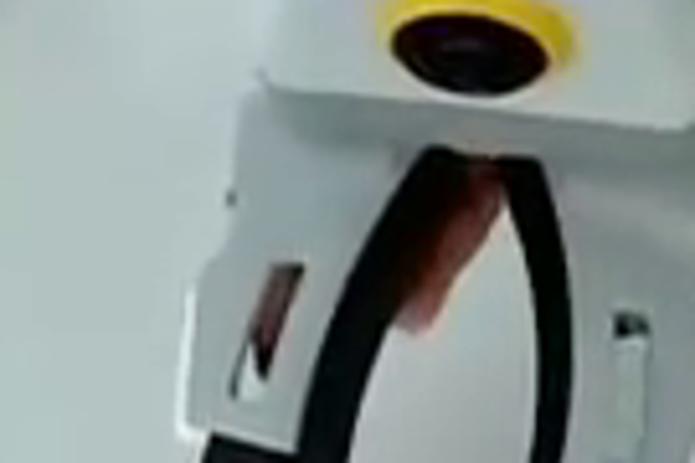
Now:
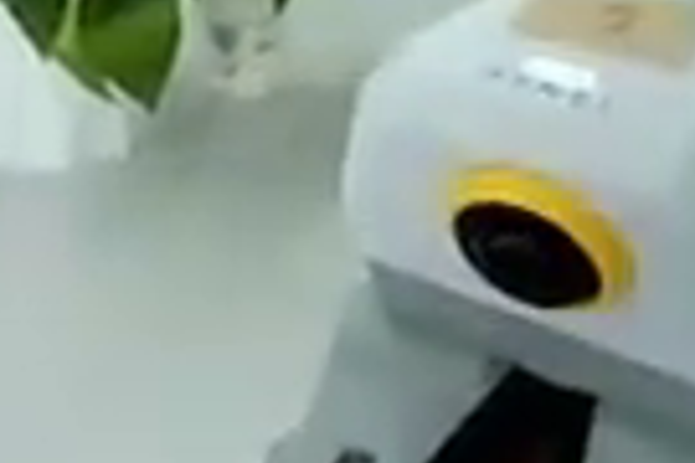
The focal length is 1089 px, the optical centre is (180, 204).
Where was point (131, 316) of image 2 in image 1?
out of view
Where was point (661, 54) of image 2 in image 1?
moved
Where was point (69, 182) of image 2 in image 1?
out of view
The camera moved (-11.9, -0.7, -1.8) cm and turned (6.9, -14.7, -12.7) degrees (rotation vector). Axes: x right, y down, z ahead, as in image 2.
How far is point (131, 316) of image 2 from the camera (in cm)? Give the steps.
Match in image 1: out of view, so can't triangulate
Depth by eye ~ 49.2 cm
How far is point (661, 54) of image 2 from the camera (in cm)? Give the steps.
Match in image 1: it moved, so can't triangulate
Depth by eye ~ 12.9 cm
